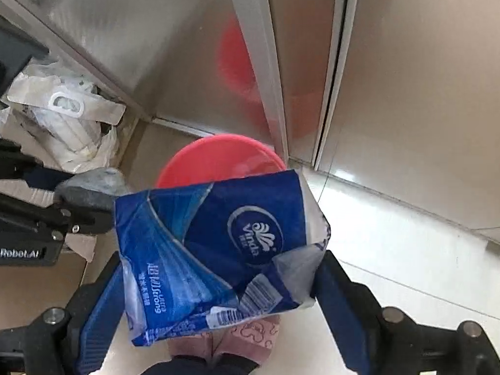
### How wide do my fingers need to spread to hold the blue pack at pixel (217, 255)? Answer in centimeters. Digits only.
5.1

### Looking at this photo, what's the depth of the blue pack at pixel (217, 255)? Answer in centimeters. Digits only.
10.2

